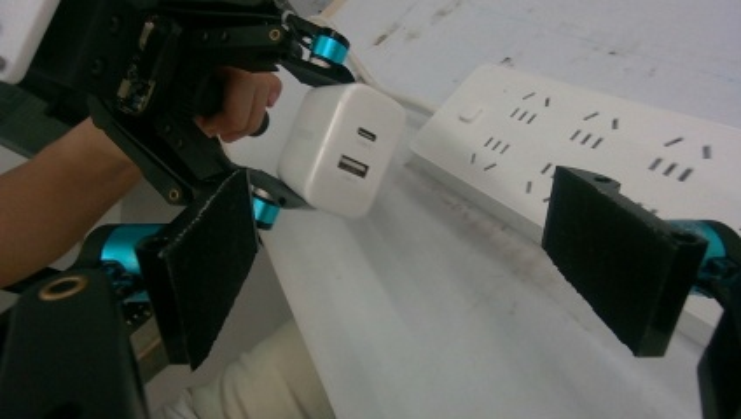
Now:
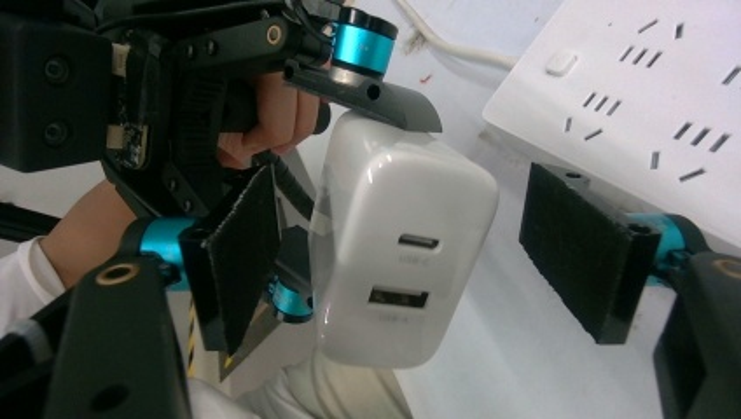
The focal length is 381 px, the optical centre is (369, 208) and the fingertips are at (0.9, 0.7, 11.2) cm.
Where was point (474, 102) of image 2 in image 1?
[402, 137]
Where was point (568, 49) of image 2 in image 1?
[476, 104]
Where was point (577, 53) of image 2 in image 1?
[482, 107]
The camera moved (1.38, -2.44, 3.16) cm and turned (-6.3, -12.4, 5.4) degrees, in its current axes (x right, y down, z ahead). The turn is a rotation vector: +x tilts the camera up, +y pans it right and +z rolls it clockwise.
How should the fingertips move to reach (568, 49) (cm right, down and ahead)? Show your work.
Same point in image 1: (476, 104)
Lens distortion: small
Without the rotation = (476, 104) rotated by (6.3, 12.4, -5.4) degrees = (565, 30)
Shift in y = 30 - 49 = -19 px
Pixels from centre = 30 - 208 = -178 px
Depth = (focal length * move down - pixels from centre * move ahead) / shift = (381 * (-2.44) - (-178) * 3.16) / (-19) = (-929.64 - (-562.48)) / (-19) = -367.16 / (-19) = 19.3 cm
Right of the camera = (x - centre x) * depth / focal length = (568 - 369) * 19.3 / 381 = 10.1 cm
Down from the camera = (y - centre y) * depth / focal length = (49 - 208) * 19.3 / 381 = -8.1 cm
Offset = (right, down, depth) - fingertips = (10.1, -8.1, 19.3) - (0.9, 0.7, 11.2) = (9.2, -8.8, 8.1) cm
If I closed now, would that point be between the fingertips? no
